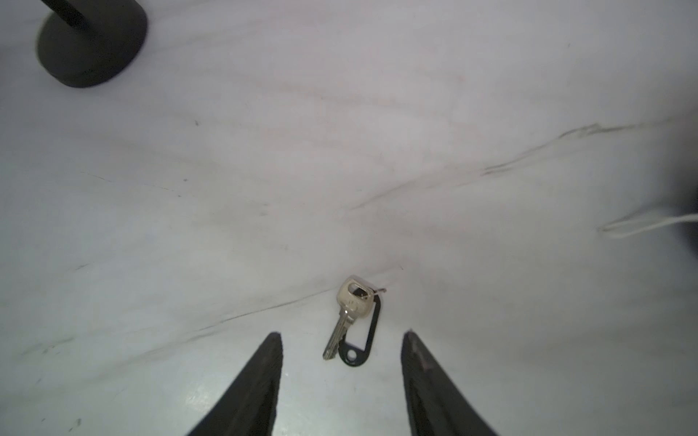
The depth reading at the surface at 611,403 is 14.5 centimetres.
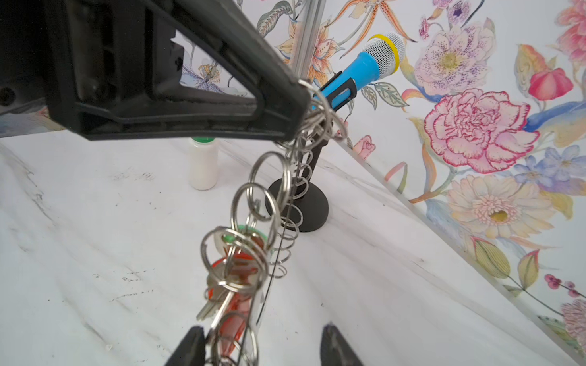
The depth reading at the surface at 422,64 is 54.0 centimetres.
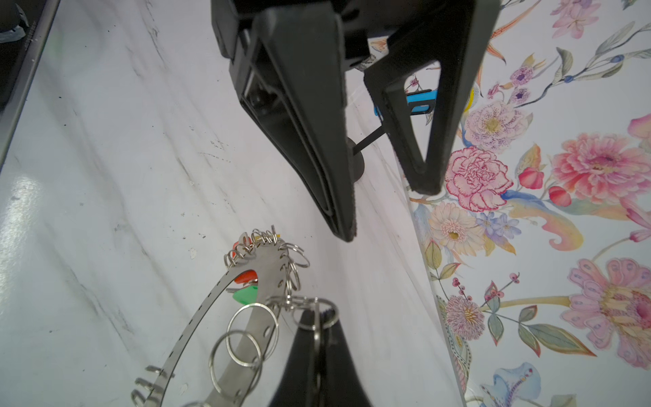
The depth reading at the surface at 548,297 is 43.9 centimetres.
